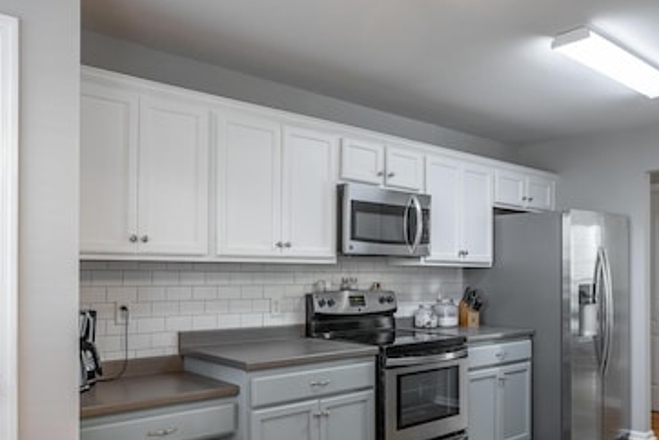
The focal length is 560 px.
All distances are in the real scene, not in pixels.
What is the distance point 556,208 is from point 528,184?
0.48m

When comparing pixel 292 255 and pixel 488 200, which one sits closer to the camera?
pixel 292 255

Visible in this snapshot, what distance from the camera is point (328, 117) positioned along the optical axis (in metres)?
3.95

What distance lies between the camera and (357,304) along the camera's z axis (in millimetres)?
3700

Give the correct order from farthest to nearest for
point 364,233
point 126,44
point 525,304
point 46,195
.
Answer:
point 525,304 → point 364,233 → point 126,44 → point 46,195

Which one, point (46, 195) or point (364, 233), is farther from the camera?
point (364, 233)

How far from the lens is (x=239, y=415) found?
2553mm

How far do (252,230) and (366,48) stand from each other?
1.14 m

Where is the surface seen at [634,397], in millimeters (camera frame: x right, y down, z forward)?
(2449, 1446, 4667)

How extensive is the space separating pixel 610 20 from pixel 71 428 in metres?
2.92

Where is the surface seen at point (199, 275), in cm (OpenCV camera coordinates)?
(-73, 31, 306)

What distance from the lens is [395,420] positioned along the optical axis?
3.10 metres

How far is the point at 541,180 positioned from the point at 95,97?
12.8ft

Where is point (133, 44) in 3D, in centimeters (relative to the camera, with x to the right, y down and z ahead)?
(-103, -92, 297)

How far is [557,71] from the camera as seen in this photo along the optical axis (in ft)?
11.5

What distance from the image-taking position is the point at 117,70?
2.89 metres

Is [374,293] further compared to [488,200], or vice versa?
[488,200]

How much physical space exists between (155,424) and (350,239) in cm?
159

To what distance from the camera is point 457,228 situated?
4260 mm

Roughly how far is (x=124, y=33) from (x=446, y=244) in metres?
2.55

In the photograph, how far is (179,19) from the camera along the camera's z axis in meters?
2.69

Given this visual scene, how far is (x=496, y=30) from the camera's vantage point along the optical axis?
2896 millimetres

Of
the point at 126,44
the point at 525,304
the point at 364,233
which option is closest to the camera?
the point at 126,44
